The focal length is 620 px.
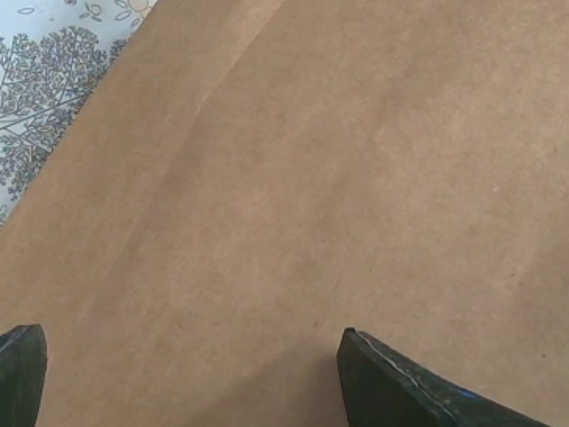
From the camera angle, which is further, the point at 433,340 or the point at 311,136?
the point at 311,136

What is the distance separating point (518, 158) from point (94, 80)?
0.706 ft

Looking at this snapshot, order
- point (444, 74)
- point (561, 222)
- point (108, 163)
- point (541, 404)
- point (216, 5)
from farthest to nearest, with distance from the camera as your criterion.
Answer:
point (216, 5) > point (108, 163) > point (444, 74) > point (561, 222) > point (541, 404)

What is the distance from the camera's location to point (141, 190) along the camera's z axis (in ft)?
0.655

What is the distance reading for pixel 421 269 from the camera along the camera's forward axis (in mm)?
158

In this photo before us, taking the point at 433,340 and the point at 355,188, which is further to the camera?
the point at 355,188

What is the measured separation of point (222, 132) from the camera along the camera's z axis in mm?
203

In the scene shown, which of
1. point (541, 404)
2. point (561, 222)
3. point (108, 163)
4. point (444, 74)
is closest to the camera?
point (541, 404)

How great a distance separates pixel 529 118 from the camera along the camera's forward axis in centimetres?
17.6

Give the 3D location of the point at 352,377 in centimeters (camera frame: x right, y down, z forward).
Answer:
(1.5, 3.7, 13.9)

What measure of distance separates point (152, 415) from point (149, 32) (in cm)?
15.3

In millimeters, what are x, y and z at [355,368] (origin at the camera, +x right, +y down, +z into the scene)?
(16, 34, 137)

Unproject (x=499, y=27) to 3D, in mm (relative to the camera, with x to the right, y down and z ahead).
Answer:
(62, -54, 193)

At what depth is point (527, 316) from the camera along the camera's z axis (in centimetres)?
14.5

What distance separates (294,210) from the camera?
179 mm

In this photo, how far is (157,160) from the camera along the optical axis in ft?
0.673

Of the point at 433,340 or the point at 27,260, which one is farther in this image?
the point at 27,260

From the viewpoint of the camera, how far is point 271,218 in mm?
180

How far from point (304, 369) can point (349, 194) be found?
0.052 metres

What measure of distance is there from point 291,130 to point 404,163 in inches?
1.49

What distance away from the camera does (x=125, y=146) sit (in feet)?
0.699

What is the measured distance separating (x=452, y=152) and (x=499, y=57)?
34 mm

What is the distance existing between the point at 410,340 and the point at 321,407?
2.6 cm
